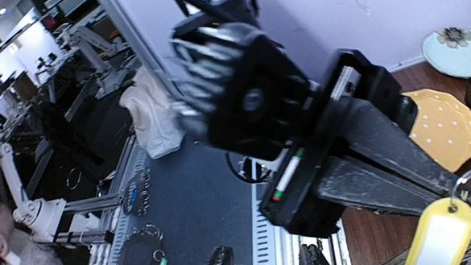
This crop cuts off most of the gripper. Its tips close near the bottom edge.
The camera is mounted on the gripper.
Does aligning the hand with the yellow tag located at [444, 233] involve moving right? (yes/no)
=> Yes
